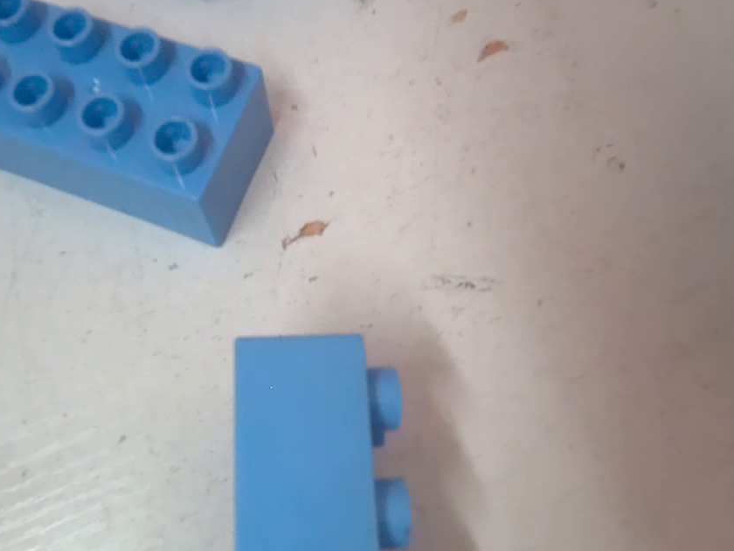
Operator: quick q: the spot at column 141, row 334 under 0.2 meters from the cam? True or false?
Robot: True.
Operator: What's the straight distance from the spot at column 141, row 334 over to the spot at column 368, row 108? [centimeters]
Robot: Approximately 7.2 centimeters.
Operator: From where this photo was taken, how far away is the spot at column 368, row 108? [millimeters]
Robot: Approximately 144 millimeters.
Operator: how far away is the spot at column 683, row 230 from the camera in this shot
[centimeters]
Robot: Approximately 13.2 centimeters.
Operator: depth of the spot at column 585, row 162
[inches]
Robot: Approximately 5.5 inches.
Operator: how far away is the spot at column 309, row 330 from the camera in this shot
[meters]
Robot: Approximately 0.122 meters.
